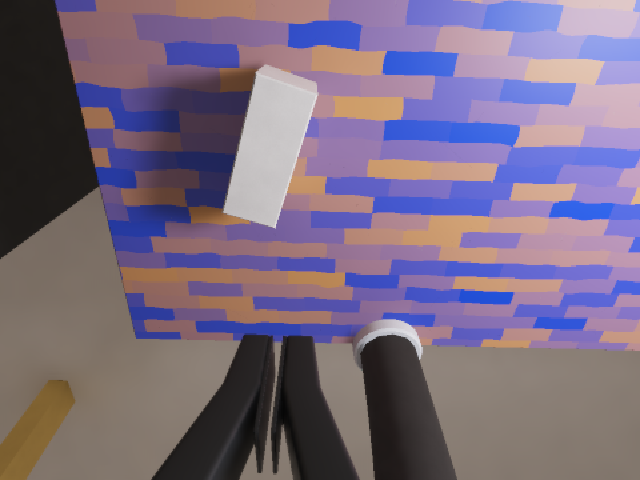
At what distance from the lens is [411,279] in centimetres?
47.4

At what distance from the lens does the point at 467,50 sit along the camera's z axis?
354mm

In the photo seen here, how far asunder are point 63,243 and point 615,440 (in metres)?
2.837

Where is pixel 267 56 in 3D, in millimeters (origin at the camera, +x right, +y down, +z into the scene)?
(-48, -168, 353)

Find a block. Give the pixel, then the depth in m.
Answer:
(270, 144), 0.314 m

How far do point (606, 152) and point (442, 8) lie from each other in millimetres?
229

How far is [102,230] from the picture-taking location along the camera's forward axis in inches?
56.06

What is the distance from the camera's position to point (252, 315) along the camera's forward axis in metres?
0.496

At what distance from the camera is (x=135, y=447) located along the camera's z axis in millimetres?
2044

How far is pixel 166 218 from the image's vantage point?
0.428 metres

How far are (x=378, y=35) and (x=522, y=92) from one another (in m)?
0.150

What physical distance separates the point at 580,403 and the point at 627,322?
182.1 cm

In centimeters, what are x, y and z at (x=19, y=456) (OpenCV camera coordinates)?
(-117.8, 84.9, 149.4)

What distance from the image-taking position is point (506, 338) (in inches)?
20.60

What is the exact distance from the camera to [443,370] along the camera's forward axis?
1807 millimetres
